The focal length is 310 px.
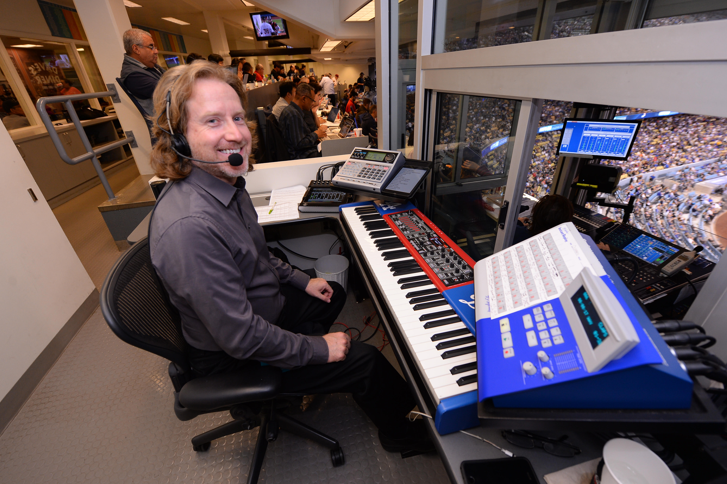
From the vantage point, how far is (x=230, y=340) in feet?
3.19

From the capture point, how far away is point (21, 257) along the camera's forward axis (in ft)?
5.89

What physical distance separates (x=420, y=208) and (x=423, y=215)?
30 centimetres

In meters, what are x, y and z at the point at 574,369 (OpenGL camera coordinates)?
(0.39, -0.24, -0.57)

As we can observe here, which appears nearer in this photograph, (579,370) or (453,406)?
(579,370)

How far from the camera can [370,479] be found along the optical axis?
54.2 inches

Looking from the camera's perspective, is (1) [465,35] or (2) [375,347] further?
(1) [465,35]

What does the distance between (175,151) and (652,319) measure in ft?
5.28

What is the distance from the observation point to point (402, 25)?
235 centimetres

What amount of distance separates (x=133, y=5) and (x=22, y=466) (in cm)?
854

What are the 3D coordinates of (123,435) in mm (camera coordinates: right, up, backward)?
(-1234, -994, -1578)

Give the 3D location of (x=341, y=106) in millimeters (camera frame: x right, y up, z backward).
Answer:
(-617, 3884, -8765)

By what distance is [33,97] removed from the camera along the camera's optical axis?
16.2 feet

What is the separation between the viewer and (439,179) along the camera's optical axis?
2008 millimetres

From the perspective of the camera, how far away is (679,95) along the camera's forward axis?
68 cm

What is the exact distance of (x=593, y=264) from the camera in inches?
28.9

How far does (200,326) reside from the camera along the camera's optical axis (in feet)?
3.42

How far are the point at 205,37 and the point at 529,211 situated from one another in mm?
15933

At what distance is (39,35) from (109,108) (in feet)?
6.40

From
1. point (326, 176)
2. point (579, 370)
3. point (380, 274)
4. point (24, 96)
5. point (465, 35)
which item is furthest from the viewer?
point (24, 96)

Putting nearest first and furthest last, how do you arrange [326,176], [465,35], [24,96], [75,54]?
1. [465,35]
2. [326,176]
3. [24,96]
4. [75,54]

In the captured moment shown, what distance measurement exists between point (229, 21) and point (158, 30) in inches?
99.3

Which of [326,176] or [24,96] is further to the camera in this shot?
[24,96]
